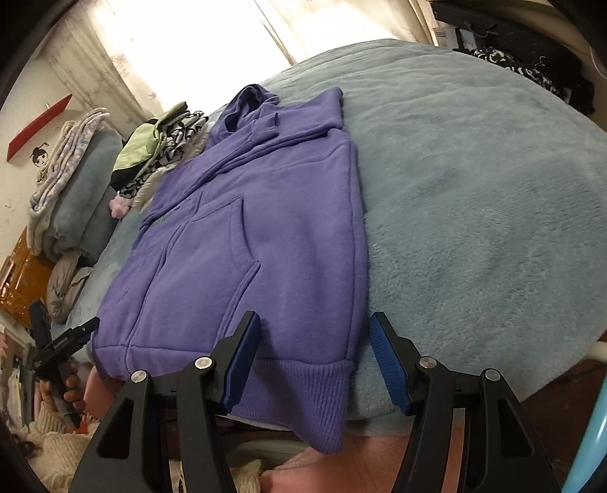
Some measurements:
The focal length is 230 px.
**Question:** How much more remote from the camera is the spot at (127, 150) than the spot at (224, 137)?
**Answer:** 0.116 metres.

**Question:** Camera distance of the spot at (163, 398)?
**Answer:** 0.063 metres.

**Question:** Which lies at a shorter distance from the camera: the spot at (413, 402) or the spot at (123, 158)?
**Answer:** The spot at (413, 402).

